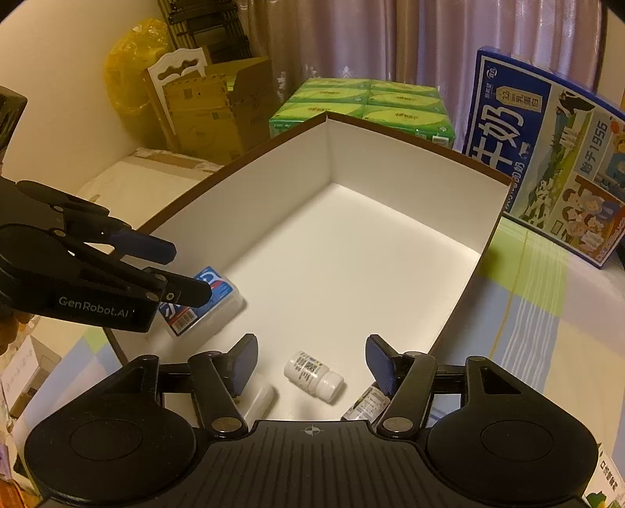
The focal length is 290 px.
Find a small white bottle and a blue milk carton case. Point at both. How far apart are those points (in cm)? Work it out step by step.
Small white bottle: pixel (304, 371), depth: about 23.7 cm
Blue milk carton case: pixel (539, 127), depth: about 24.1 cm
Gap in the image plane: about 37.9 cm
Depth gap = 24.1 - 23.7 = 0.4 cm
Straight-line distance = sqrt(gap in the image plane^2 + depth gap^2) = sqrt(37.9^2 + 0.4^2) = 37.9 cm
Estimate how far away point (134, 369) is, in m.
0.075
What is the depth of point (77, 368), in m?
0.265
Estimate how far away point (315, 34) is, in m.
1.143
